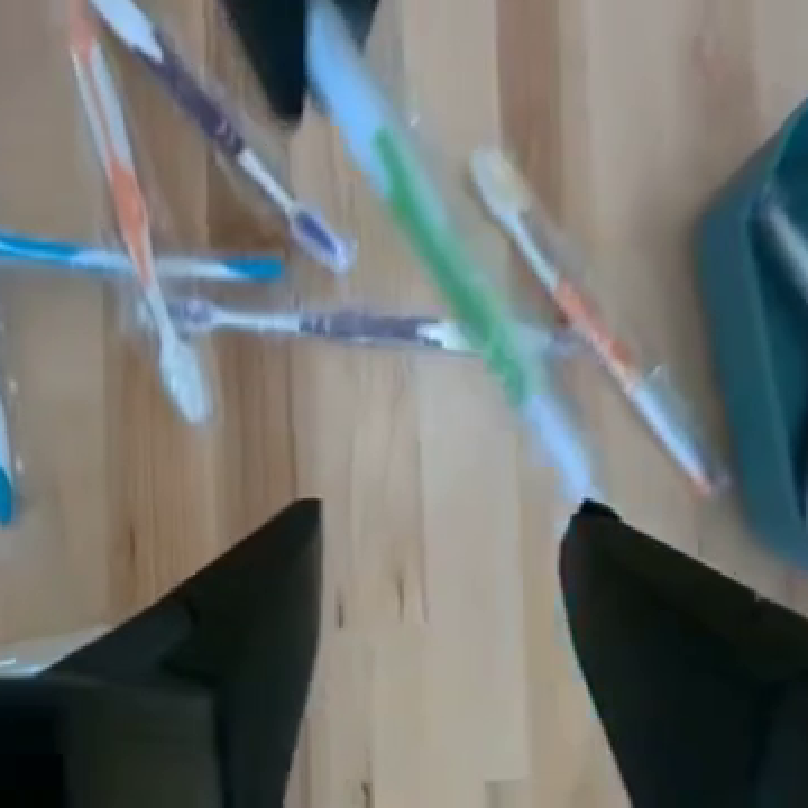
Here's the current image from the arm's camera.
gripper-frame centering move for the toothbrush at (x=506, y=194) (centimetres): 4.7 to the right / 3.1 up
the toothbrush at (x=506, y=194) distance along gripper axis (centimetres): 24.2
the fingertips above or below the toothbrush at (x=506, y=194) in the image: below
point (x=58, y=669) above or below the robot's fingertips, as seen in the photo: below
